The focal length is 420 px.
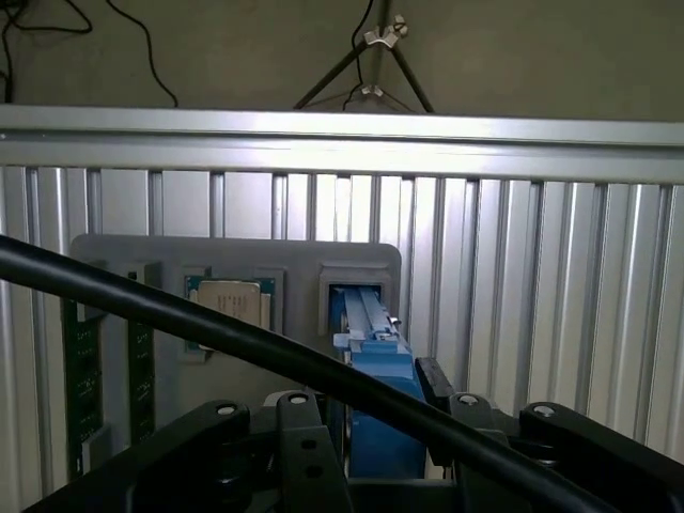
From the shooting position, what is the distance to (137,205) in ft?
0.87

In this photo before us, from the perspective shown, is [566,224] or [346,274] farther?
[566,224]

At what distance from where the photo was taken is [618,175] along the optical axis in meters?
0.26

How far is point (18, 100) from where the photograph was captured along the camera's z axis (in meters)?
1.09

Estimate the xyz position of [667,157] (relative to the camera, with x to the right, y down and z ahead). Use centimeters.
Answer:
(20.5, -6.5, 26.2)

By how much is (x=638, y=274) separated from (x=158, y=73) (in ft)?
3.81

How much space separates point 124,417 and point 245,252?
0.444ft

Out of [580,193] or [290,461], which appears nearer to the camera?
[290,461]

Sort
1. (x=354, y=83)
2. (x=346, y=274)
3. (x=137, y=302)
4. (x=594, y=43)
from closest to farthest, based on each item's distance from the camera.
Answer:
1. (x=137, y=302)
2. (x=346, y=274)
3. (x=354, y=83)
4. (x=594, y=43)

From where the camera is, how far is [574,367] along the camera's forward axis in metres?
0.27

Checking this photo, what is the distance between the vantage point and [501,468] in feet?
0.25

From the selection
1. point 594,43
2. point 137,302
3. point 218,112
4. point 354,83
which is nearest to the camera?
point 137,302

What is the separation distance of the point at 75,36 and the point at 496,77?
109.9 cm

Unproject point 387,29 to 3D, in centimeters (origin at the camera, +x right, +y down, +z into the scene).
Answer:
(7.6, -38.6, 69.5)

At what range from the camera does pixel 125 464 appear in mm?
78

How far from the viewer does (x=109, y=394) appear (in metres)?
0.27

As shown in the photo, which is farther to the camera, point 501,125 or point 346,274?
point 501,125

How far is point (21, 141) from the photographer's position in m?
0.26

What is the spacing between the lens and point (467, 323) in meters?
0.27

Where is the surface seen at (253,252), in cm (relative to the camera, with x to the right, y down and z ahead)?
(-5.4, -0.5, 25.9)

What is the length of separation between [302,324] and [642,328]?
0.22 metres

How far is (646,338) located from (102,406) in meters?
0.36

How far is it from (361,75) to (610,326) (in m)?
0.89
